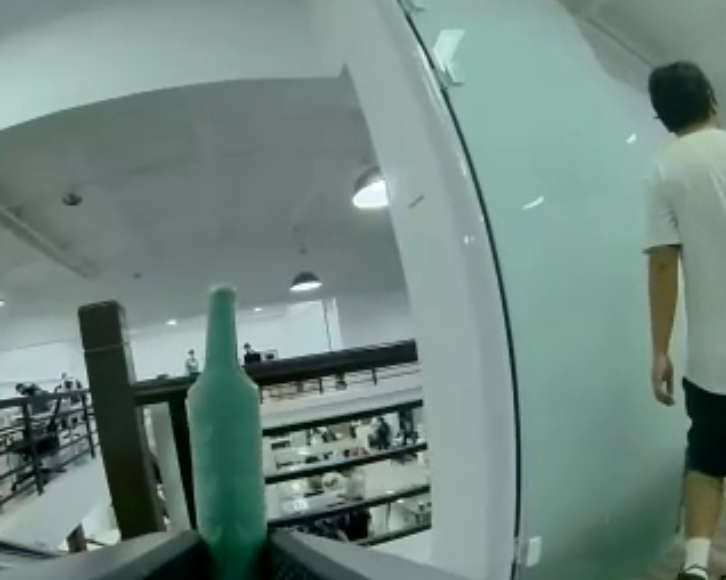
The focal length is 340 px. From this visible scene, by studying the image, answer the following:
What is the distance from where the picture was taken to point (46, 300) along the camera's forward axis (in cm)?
442.5

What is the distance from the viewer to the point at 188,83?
129.6cm

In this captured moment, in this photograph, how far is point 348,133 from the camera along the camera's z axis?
403.9 cm

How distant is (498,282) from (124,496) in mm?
1340

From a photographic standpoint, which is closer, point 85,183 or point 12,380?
point 85,183

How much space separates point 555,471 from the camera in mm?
925

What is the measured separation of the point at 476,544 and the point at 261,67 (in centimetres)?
200.2

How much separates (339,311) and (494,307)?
19.478ft

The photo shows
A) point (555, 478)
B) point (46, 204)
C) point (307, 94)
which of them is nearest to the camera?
point (555, 478)

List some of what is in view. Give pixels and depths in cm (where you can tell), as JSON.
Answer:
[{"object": "green broom handle", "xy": [222, 437], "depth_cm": 8.4}, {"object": "glass partition", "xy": [537, 300]}]

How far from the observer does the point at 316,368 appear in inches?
47.42

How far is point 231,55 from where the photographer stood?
1.405 metres

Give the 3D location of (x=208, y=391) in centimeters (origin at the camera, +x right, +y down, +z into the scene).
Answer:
(-4.2, 2.8, 8.6)

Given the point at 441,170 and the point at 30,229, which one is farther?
the point at 30,229

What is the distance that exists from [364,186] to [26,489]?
407.8 cm

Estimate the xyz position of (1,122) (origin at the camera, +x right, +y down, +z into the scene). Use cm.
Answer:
(-144.2, -86.5, 95.0)

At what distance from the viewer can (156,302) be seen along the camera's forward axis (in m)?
5.712

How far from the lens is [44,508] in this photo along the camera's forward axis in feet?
5.207
